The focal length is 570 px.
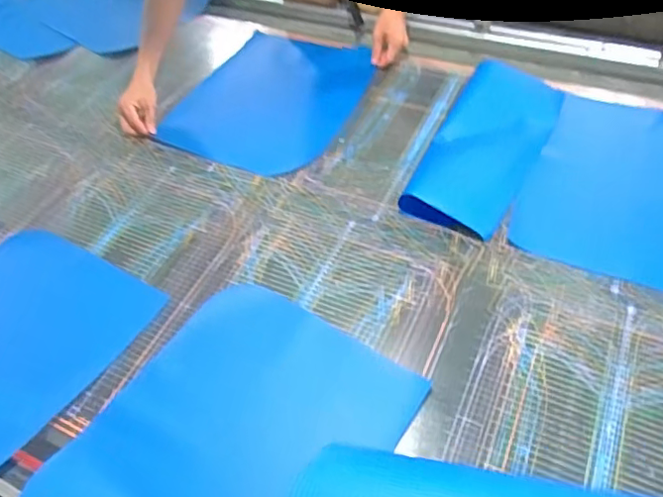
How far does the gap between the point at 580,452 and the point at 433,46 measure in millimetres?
1007

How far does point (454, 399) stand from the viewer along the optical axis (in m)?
0.81

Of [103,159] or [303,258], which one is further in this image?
[103,159]

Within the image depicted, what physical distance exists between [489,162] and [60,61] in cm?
119.5

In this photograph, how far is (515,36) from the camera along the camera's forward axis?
138.6cm

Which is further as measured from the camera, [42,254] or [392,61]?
[392,61]

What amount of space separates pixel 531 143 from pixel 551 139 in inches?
1.70

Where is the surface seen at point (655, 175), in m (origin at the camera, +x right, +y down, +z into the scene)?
(0.617, -0.139, 1.117)

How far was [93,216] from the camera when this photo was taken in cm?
108.4

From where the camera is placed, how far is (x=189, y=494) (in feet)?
2.35

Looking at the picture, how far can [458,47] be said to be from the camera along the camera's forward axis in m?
1.41

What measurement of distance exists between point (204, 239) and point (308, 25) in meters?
0.81

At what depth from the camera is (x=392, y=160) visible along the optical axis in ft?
3.76

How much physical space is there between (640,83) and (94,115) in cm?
124.7

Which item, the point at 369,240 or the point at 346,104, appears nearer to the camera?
the point at 369,240

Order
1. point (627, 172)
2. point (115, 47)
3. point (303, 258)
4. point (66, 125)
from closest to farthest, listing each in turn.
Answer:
1. point (303, 258)
2. point (627, 172)
3. point (66, 125)
4. point (115, 47)

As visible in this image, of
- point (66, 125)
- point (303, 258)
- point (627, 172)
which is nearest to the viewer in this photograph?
point (303, 258)

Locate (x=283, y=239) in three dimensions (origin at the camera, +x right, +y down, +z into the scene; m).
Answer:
(-0.086, -0.017, 1.022)

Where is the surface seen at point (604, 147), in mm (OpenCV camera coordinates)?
(544, -203, 1166)

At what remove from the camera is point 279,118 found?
130.6cm

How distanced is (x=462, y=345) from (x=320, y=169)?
463 mm

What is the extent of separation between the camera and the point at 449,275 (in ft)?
3.10

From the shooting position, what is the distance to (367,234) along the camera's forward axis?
101.9 cm
